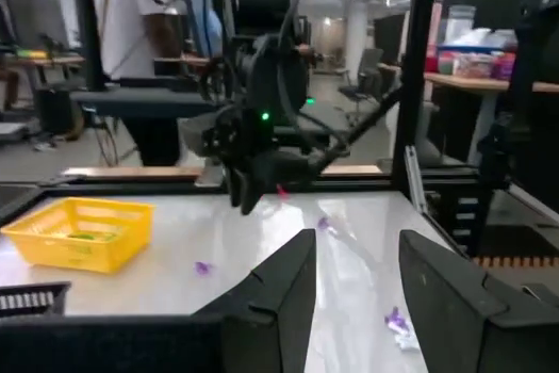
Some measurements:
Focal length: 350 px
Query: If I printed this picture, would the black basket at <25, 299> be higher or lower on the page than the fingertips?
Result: In the picture, the black basket at <25, 299> appears lower than the fingertips.
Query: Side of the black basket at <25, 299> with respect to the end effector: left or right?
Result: Pretty sure it's left.
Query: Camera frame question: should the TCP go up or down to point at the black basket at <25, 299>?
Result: Shift down, then it points at the black basket at <25, 299>.
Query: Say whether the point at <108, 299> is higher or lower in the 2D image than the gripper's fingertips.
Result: In the 2D image, the point at <108, 299> appears lower than the gripper's fingertips.
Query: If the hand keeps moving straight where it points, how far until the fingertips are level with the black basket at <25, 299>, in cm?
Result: About 19.2 centimeters along the axis.
